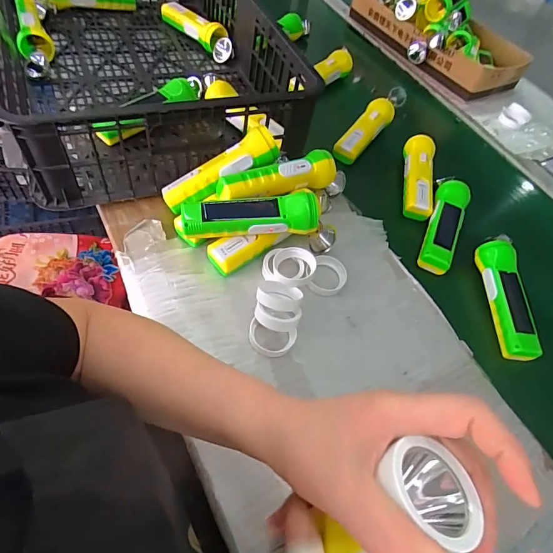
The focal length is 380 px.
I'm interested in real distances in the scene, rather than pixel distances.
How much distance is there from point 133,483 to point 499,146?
2.437 feet

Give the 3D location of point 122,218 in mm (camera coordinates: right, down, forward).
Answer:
(-203, -76, 501)

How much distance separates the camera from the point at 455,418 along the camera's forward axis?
0.188 metres

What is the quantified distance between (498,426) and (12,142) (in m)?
1.506

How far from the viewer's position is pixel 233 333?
0.433 metres

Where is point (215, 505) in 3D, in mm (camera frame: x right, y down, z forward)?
(-55, 208, 346)

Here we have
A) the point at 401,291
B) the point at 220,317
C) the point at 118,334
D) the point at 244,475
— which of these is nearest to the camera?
the point at 118,334

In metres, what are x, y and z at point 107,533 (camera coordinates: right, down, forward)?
(-0.079, 0.120, 0.178)

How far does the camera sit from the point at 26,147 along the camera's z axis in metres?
0.409

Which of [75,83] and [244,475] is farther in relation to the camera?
[75,83]

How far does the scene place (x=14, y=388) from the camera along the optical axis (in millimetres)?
200

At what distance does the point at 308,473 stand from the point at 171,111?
15.61 inches

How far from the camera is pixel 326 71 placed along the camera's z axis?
0.707 meters

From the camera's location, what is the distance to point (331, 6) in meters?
0.873

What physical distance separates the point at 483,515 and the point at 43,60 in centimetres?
74.2

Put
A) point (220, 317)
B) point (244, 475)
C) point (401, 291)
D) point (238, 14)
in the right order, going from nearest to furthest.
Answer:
1. point (244, 475)
2. point (220, 317)
3. point (401, 291)
4. point (238, 14)

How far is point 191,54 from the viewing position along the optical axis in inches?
28.13

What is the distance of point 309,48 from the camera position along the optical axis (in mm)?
946

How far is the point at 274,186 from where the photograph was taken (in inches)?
19.04

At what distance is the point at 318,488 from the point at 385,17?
85.5cm

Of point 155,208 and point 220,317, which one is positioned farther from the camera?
point 155,208

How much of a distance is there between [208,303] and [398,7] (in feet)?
2.236

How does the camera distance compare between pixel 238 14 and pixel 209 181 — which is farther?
pixel 238 14
